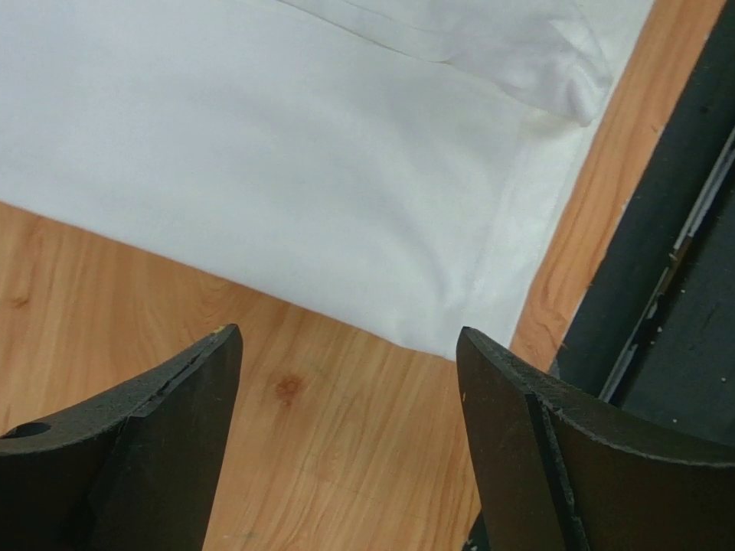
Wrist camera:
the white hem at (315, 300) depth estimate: 238 mm
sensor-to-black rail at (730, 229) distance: 228 mm
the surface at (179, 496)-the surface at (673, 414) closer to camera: the surface at (179, 496)
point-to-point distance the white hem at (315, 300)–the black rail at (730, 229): 192 mm
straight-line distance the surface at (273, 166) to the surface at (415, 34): 84 mm
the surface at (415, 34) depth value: 215 mm
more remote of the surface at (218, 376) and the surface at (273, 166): the surface at (273, 166)
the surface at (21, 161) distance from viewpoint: 229 mm
